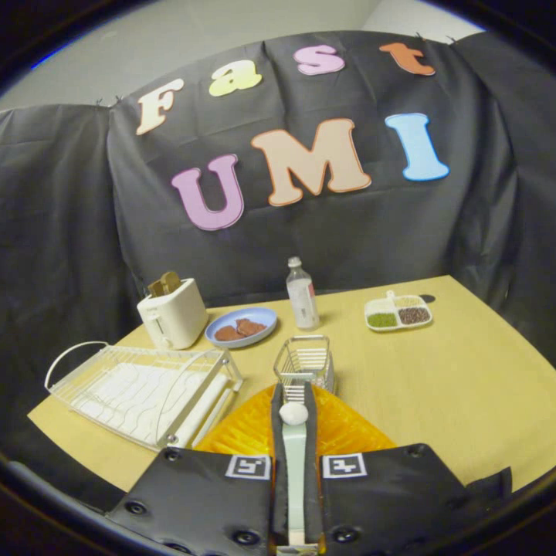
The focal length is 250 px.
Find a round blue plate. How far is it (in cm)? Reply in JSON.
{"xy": [261, 315], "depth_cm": 76.1}
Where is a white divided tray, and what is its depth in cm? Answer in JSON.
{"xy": [388, 306], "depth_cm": 66.0}
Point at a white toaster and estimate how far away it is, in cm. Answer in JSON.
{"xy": [171, 313], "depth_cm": 63.3}
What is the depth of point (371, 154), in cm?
73.6
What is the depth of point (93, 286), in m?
0.89
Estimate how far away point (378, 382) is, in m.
0.41
